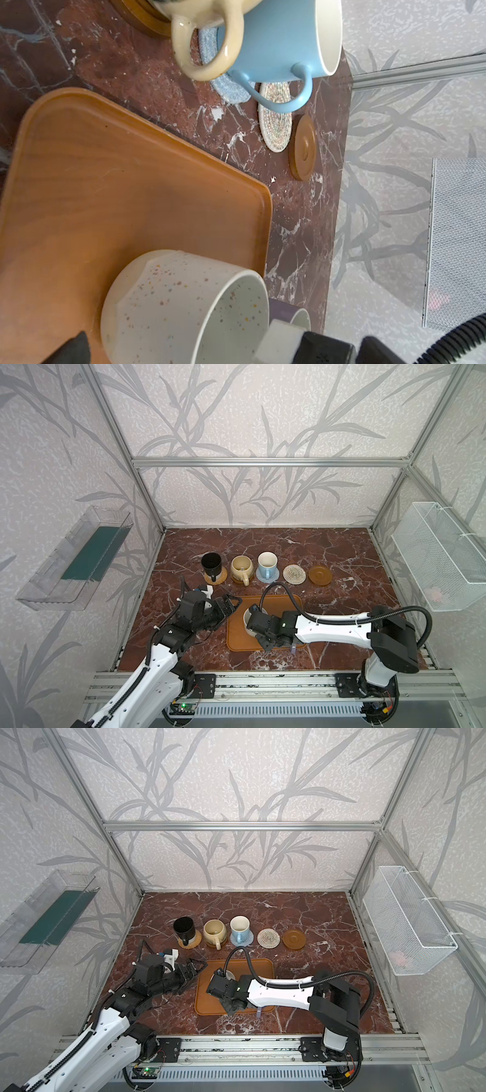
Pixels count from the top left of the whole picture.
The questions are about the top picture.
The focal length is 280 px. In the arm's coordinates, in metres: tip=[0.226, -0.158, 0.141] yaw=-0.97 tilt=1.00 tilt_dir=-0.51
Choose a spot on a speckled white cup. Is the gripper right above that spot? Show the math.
Speckled white cup: pixel (166, 311)
Where the gripper would land: (44, 273)
Gap right in the picture ≈ 0.033 m
Gap up in the picture ≈ -0.017 m
Picture right, in the arm's axes = (cos(yaw), sin(yaw)) = (cos(-0.97), sin(-0.97)) = (0.565, -0.825)
Picture up, in the arm's axes = (-sin(yaw), cos(yaw)) = (0.825, 0.565)
Move = gap right * picture right + gap up * picture up = 0.033 * (0.565, -0.825) + (-0.017) * (0.825, 0.565) = (0.005, -0.037) m
Target = tip + move = (0.226, -0.158) + (0.005, -0.037) = (0.231, -0.195) m
Distance to move = sqrt(0.005^2 + (-0.037)^2) = 0.037 m
Lined up (within 0.02 m)? 0.037 >= 0.02, so no
